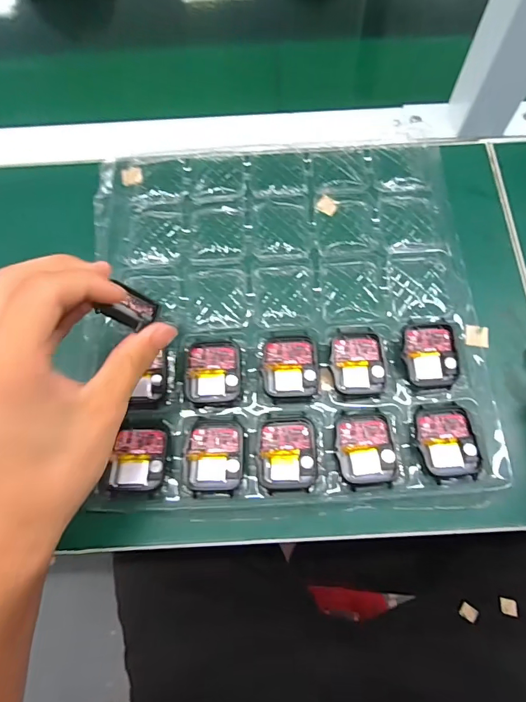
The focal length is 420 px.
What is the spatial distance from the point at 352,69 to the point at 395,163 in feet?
1.89

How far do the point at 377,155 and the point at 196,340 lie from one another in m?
0.21

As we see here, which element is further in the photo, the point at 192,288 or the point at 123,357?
the point at 192,288

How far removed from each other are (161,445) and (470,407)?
7.98 inches

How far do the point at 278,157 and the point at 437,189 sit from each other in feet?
0.43

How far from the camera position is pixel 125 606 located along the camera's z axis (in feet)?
1.57

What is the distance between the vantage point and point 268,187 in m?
0.33

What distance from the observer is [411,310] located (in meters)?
0.29

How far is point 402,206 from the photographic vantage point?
31.9 centimetres

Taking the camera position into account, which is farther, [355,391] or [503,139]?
[503,139]

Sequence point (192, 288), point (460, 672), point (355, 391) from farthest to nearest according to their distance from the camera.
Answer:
point (460, 672), point (192, 288), point (355, 391)

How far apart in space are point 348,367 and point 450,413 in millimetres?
73

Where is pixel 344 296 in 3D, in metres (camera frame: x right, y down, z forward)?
(0.060, -0.040, 0.301)

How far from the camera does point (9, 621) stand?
214mm

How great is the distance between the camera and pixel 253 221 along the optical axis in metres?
0.33

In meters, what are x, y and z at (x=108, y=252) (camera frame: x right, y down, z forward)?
(-0.115, -0.074, 0.316)

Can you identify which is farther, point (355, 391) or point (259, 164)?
point (259, 164)

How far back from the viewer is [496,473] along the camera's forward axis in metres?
0.25

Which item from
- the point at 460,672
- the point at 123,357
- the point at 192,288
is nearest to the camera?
the point at 123,357

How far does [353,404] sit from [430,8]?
0.68m

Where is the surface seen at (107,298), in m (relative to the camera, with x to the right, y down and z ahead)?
(-0.082, -0.028, 0.226)

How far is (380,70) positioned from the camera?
0.73 m

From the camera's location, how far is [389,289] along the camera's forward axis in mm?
301
